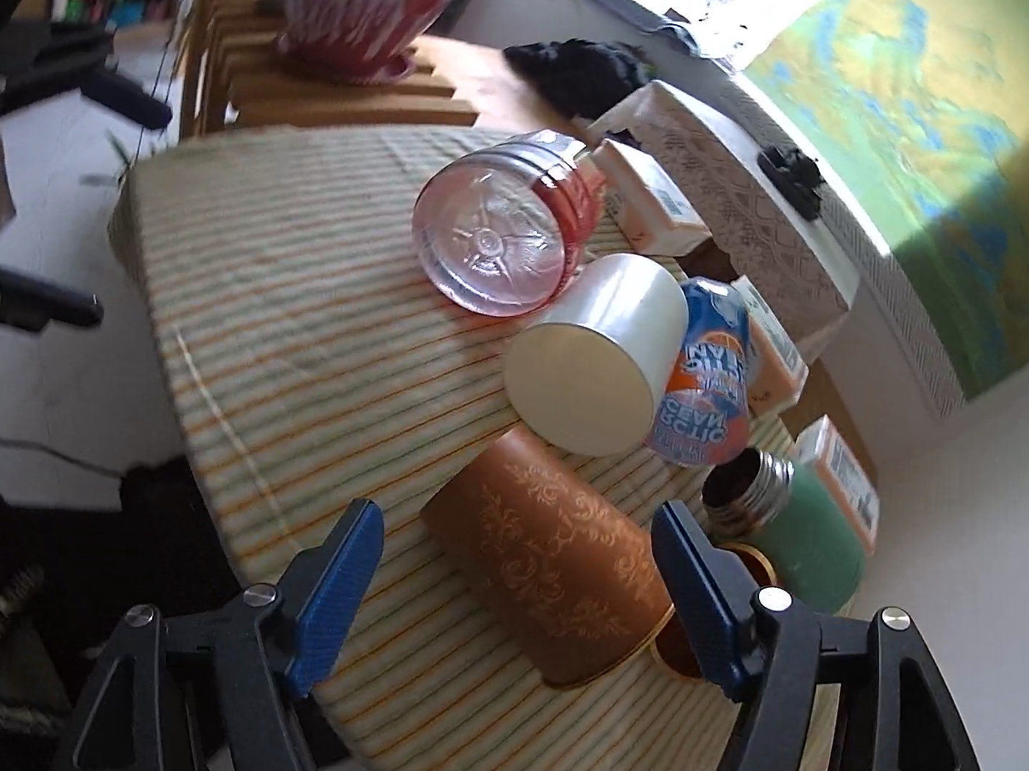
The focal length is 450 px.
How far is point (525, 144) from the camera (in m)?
0.214
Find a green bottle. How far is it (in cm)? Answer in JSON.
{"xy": [768, 504], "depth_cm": 21.1}
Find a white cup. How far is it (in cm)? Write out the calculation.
Location: (588, 371)
Edge pixels: (531, 325), (669, 377)
Size in the image = sqrt((669 - 531)^2 + (377 - 325)^2) = 147 px
True size: about 6.5 cm
Distance from the camera = focal length * true size / size in the image = 450 * 6.5 / 147 = 19.9 cm
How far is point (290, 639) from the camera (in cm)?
6.2
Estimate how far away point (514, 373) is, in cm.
21.2
